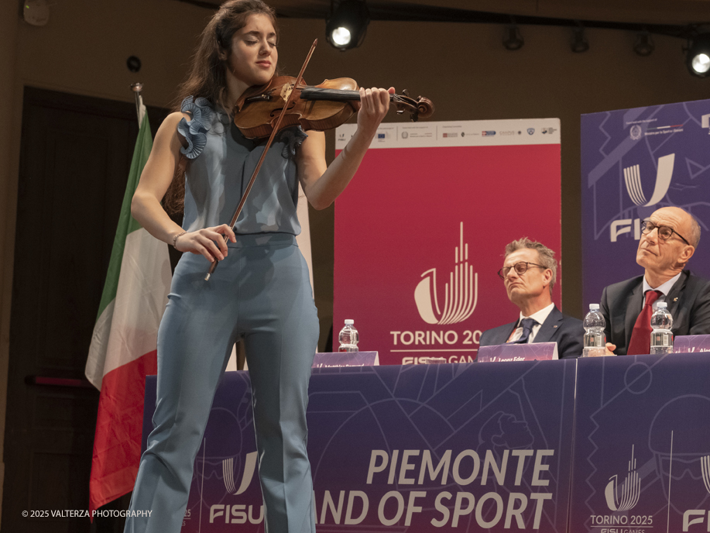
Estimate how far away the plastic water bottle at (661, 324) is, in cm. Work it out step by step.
Opposite edges: (661, 301), (661, 353)
Real size: about 15.0 cm
Size in pixels = 353 - 301 = 52 px
Focal length: about 1990 px
Distance = focal length * real size / size in pixels = 1990 * 15.0 / 52 = 574.0 cm
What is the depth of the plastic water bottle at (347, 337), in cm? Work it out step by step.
Opposite edges: (348, 319), (348, 352)
Real size: about 12.2 cm
Size in pixels = 352 - 319 = 33 px
Distance = focal length * real size / size in pixels = 1990 * 12.2 / 33 = 735.7 cm
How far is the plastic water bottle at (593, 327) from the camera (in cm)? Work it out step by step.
Opposite edges: (596, 303), (593, 356)
Real size: about 16.3 cm
Size in pixels = sqrt((596 - 593)^2 + (356 - 303)^2) = 53 px
Distance = focal length * real size / size in pixels = 1990 * 16.3 / 53 = 612.0 cm
